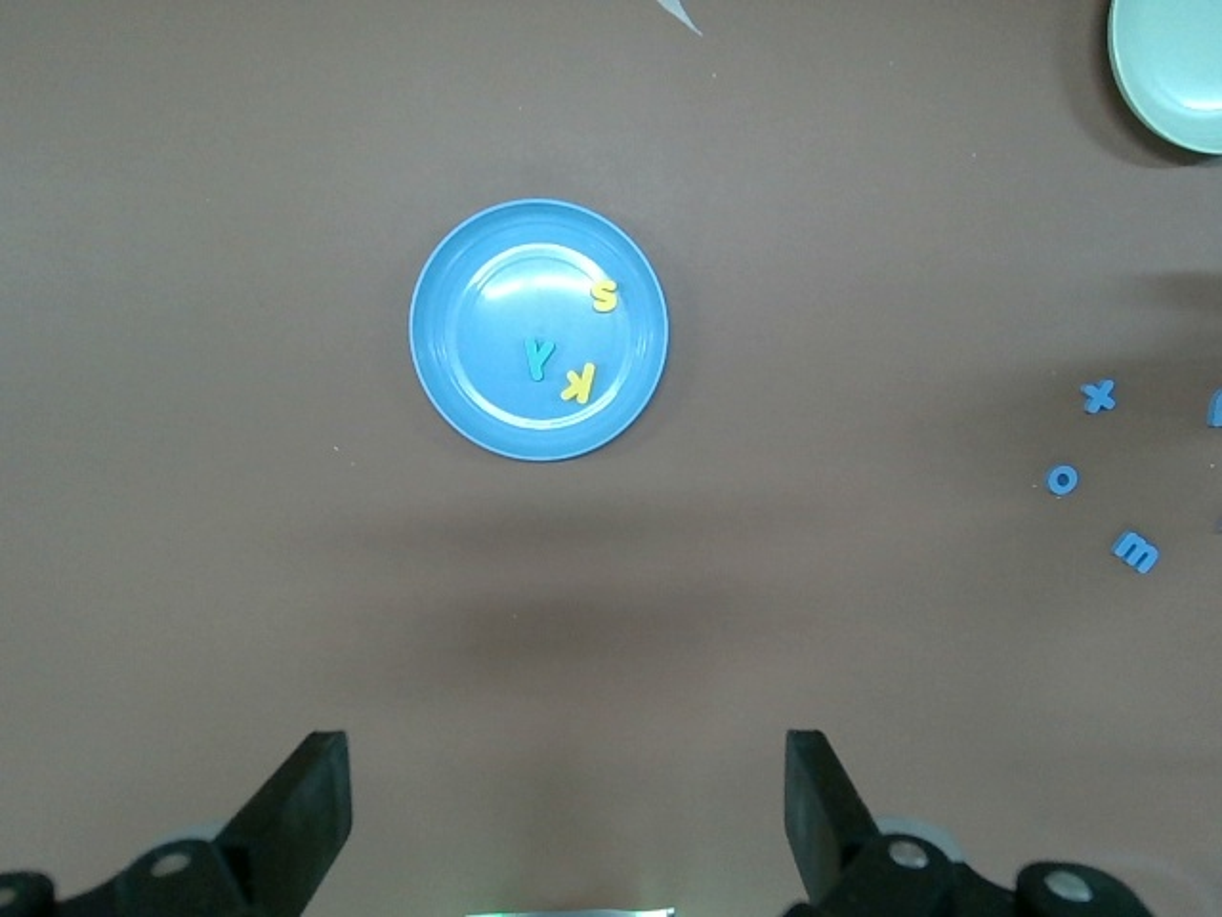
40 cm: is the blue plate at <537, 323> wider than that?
No.
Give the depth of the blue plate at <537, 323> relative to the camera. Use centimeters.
58.3 cm.
